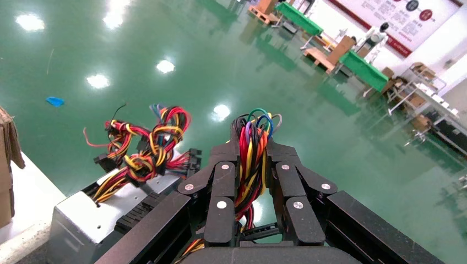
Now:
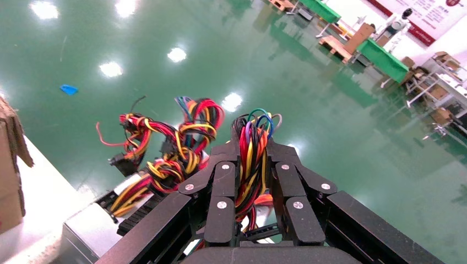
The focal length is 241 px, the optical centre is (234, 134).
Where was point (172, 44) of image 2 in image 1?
[160, 56]
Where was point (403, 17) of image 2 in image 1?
[381, 31]
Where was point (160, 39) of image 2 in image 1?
[148, 52]
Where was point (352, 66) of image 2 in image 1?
[336, 76]
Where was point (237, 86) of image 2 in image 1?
[224, 97]
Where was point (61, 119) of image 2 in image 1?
[48, 130]
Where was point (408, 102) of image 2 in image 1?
[390, 110]
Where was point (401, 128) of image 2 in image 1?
[384, 135]
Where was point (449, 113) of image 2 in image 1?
[428, 120]
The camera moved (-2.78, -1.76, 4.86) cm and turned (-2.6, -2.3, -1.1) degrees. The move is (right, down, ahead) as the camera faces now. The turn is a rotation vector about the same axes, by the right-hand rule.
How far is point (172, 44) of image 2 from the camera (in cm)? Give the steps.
In image 1: (160, 56)
Lens distortion: small
Without the rotation = (160, 56) rotated by (2.6, 2.3, 1.1) degrees = (171, 43)
Parallax in x = 171 − 172 = -1 px, too small to triangulate
Estimated depth ≈ 220.6 cm
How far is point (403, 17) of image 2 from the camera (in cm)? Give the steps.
In image 1: (381, 31)
Lens distortion: small
Without the rotation = (381, 31) rotated by (2.6, 2.3, 1.1) degrees = (400, 18)
Parallax in x = 400 − 403 = -3 px, too small to triangulate
Estimated depth ≈ 492.6 cm
